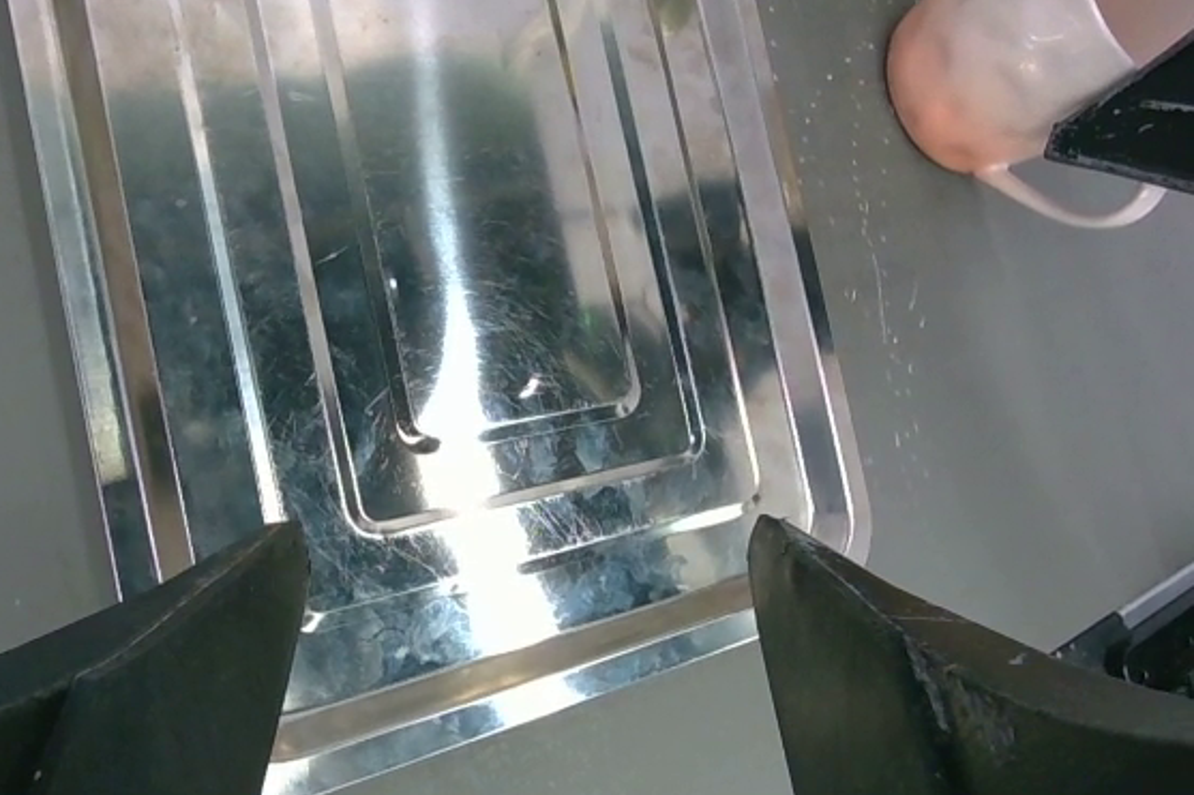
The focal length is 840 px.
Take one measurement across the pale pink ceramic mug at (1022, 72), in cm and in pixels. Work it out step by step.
Real size ≈ 9.4 cm
Edge pixels: (888, 72), (1130, 72)
Apparent size = 1130 - 888 = 242 px
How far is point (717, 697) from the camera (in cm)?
29.6
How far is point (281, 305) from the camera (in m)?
0.246
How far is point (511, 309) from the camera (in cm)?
27.8
